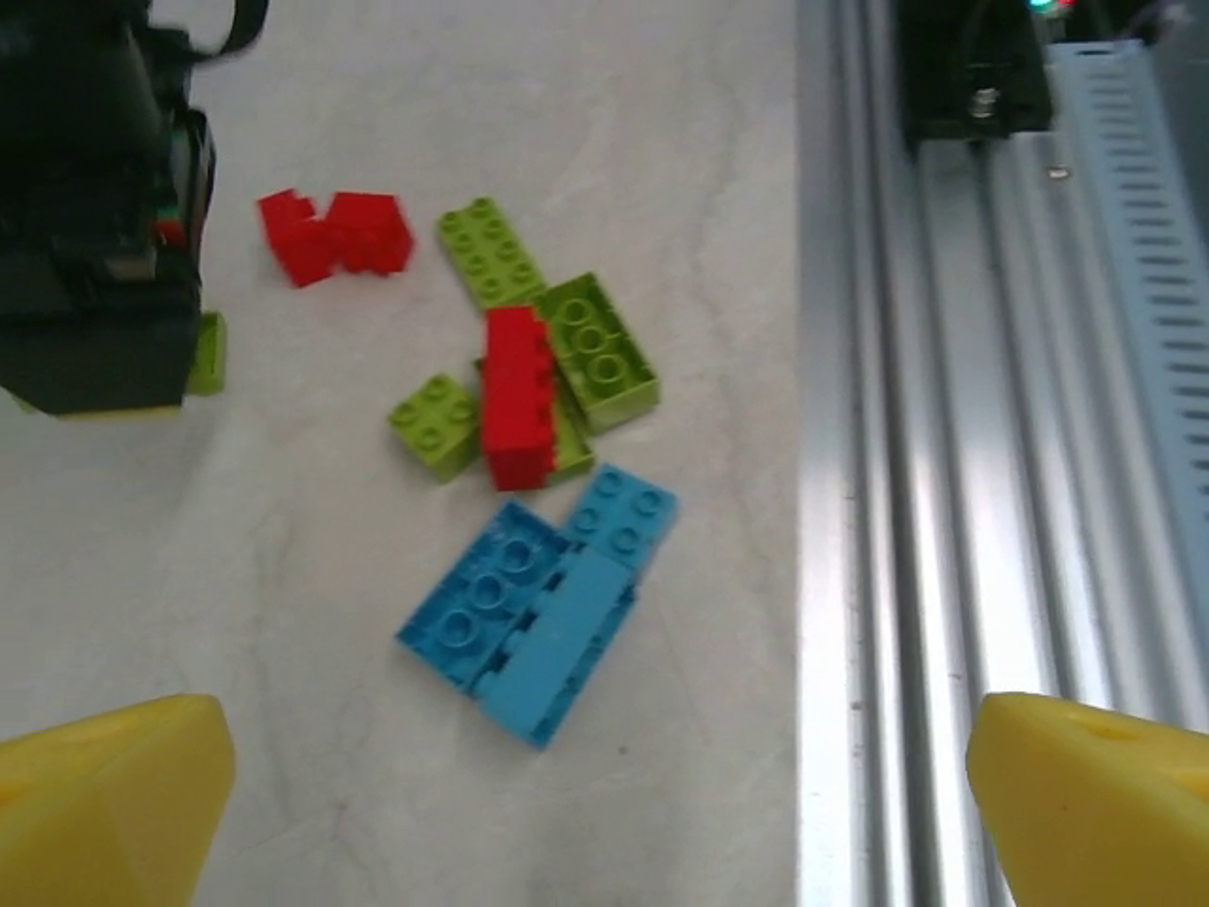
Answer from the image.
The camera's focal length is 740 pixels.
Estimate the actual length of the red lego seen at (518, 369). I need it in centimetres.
6.9 centimetres.
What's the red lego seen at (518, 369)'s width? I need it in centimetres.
Something like 2.4 centimetres.
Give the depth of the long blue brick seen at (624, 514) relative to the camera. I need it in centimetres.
It's about 26.7 centimetres away.
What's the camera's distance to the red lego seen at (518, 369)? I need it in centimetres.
The red lego seen at (518, 369) sits about 26.9 centimetres away.
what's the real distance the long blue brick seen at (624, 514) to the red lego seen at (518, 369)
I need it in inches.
Roughly 2.6 inches.
